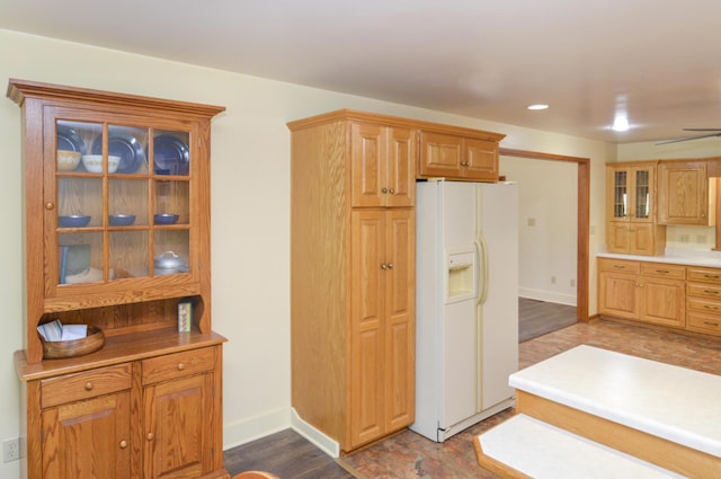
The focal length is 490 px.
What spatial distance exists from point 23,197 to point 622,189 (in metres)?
6.53

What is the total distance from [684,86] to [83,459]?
4.19 m

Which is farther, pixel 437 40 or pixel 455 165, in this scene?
pixel 455 165

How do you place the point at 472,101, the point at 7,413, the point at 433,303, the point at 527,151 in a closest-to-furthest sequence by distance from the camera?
the point at 7,413, the point at 433,303, the point at 472,101, the point at 527,151

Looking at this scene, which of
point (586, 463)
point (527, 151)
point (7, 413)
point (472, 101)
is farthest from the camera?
point (527, 151)

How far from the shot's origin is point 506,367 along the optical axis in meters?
3.71

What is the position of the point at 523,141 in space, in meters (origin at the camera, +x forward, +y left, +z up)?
(5.21, -1.72, 1.04)

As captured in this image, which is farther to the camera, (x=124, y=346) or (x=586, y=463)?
(x=124, y=346)

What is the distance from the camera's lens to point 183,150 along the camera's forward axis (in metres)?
2.59

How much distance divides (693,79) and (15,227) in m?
4.06

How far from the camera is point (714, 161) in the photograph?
5.69 meters

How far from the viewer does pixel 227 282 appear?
3111 millimetres

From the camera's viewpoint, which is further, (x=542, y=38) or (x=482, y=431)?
(x=482, y=431)

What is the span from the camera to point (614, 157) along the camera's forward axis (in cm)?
673

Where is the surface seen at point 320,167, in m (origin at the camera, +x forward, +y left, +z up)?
(3.09, 0.25, 0.45)

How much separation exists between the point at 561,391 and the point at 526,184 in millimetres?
6402

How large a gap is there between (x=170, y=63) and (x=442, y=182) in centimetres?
178

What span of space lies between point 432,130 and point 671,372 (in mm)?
1990

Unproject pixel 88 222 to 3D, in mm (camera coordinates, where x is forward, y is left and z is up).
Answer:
(2346, 1293, 80)

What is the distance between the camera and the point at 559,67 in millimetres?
2924

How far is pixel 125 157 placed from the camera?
8.00 ft

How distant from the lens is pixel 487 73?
309 centimetres

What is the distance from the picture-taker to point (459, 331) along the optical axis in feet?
10.9
